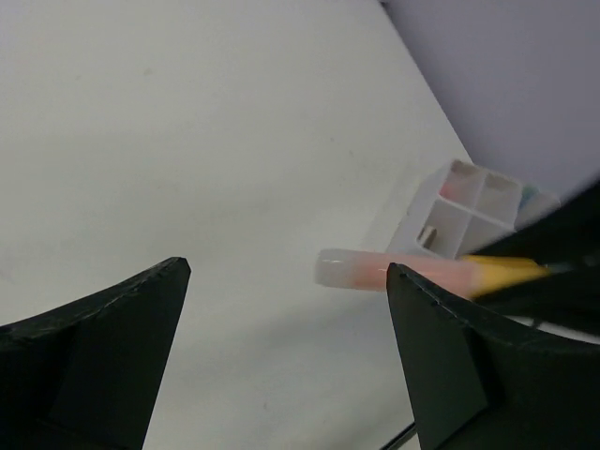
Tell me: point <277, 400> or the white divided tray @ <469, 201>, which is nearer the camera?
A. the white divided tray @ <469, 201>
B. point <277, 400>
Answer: B.
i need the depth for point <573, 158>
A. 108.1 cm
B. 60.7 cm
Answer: B.
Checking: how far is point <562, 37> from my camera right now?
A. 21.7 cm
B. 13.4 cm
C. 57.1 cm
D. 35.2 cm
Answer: C.
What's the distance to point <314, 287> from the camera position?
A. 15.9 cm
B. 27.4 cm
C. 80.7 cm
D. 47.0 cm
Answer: D.
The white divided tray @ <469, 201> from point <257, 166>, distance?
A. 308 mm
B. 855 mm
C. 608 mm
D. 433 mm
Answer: A.
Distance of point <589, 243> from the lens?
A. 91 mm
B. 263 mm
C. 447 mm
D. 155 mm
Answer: D.
